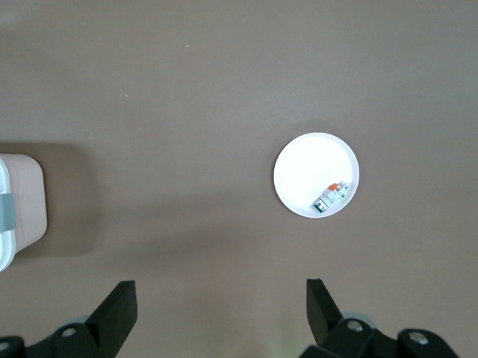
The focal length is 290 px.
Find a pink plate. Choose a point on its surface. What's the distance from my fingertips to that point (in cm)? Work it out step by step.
Where the fingertips would meet: pixel (221, 285), depth ≈ 16.4 cm
Pink plate: pixel (302, 171), depth ≈ 63.0 cm
Ahead = object depth − fingertip depth = 63.0 − 16.4 = 46.6 cm
Right of the fingertips ≈ 14.6 cm
Down from the fingertips ≈ -7.8 cm
Total distance = √(ahead² + right² + down²) = √(46.6² + 14.6² + (-7.8)²) = 49.5 cm
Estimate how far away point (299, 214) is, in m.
0.629
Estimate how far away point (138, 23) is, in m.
0.603
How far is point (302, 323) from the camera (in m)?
0.677
